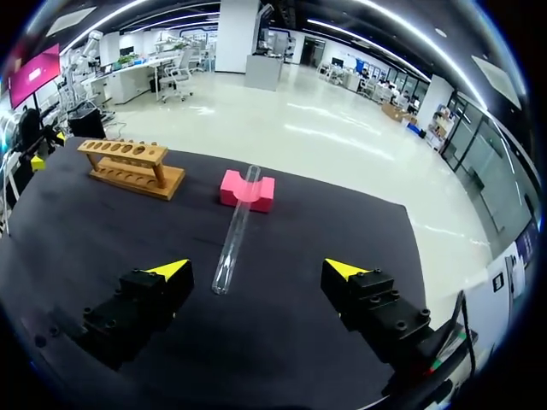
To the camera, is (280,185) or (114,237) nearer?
(114,237)

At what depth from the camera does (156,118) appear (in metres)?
1.99

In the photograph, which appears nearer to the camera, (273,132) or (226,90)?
(273,132)

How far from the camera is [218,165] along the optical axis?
13.57 inches

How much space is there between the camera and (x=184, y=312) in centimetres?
17.0

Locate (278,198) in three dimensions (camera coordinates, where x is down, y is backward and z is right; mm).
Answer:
(0, -312, 27)

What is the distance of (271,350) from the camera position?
0.15 m

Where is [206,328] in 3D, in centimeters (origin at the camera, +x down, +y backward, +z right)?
(15.1, -16.3, -6.5)

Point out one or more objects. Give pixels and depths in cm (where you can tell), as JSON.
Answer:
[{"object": "pink block", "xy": [249, 190], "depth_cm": 28.1}, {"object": "clear glass test tube", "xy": [237, 227]}, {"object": "wooden rack", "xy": [131, 163]}]

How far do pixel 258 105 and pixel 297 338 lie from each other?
2.89m

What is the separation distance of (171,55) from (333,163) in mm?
3848

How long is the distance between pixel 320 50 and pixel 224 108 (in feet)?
15.43

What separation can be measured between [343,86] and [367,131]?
9.992 ft

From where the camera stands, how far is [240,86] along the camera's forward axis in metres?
3.16

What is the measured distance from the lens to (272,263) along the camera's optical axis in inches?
9.18

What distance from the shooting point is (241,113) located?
7.542 ft

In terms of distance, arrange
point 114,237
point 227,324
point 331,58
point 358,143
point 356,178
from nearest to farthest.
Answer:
point 227,324, point 114,237, point 356,178, point 358,143, point 331,58

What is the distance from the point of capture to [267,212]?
28.7 centimetres
